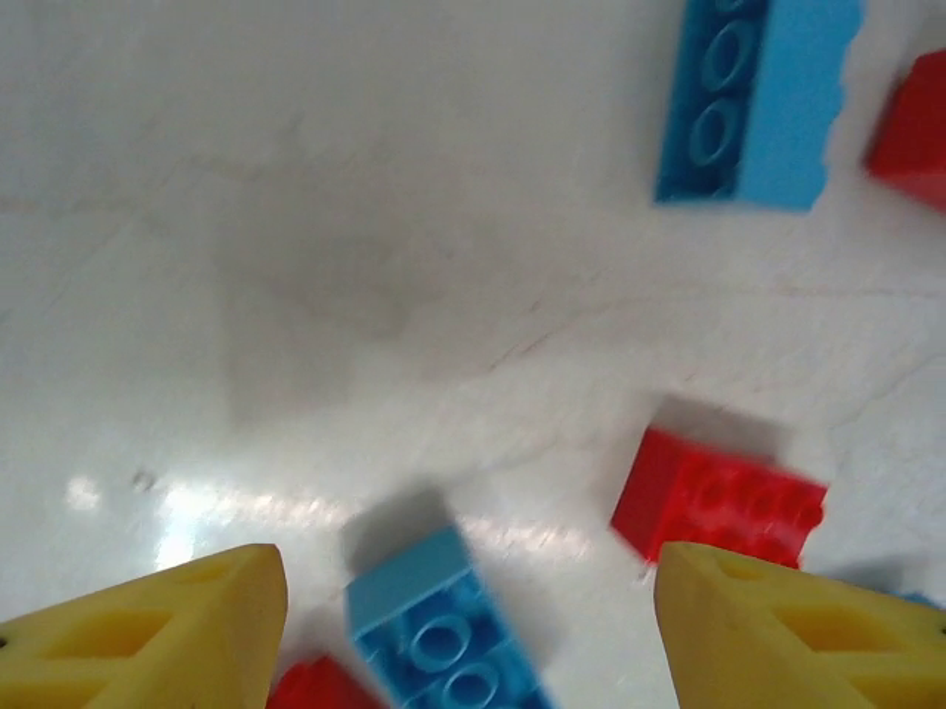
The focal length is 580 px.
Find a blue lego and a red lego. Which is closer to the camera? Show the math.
Blue lego: pixel (757, 99), depth: about 11.2 cm
Red lego: pixel (688, 491), depth: about 14.3 cm
Comparison: 11.2 < 14.3
Closer to the camera: blue lego
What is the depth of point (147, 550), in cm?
13.4
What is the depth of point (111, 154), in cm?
11.5
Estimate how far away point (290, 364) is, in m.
0.133
